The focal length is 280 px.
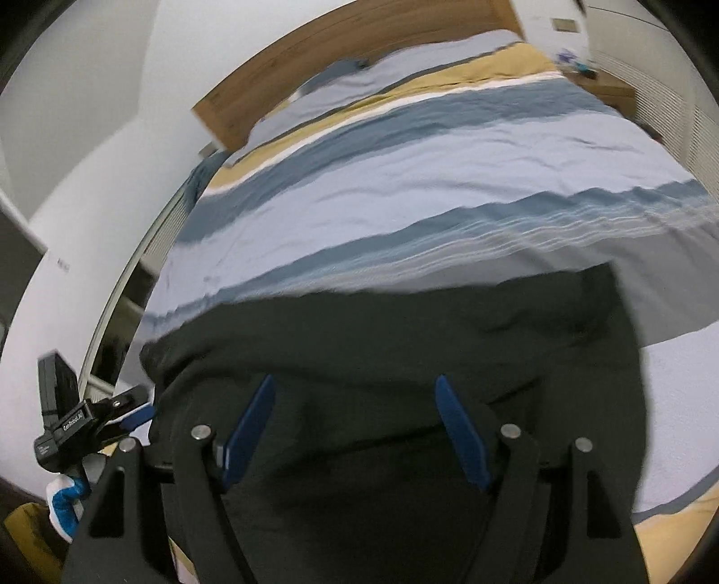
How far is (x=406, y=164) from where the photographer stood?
20.73 inches

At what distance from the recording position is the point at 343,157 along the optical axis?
680mm

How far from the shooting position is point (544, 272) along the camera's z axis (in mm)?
271

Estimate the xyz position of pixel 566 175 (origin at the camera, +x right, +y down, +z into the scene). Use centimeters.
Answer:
(34.4, -20.9, 31.6)

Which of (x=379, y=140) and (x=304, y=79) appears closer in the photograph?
(x=379, y=140)

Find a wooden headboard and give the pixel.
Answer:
[340,53]

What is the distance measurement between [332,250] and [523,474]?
0.460m

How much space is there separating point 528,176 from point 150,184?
2.054 meters

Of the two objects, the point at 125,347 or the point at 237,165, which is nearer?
the point at 237,165

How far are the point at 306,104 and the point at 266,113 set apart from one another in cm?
40.9

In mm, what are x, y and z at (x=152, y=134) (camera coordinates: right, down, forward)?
(-1480, -1231, 1313)

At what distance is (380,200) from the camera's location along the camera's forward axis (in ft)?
1.633

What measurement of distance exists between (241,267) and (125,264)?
1.297m

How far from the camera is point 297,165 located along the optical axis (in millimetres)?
801

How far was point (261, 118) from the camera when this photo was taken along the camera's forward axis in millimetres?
1269

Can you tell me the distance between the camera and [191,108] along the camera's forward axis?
119.5cm

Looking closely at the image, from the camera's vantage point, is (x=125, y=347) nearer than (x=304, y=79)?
No

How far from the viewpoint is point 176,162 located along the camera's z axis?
1536mm

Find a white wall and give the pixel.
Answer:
(90, 148)
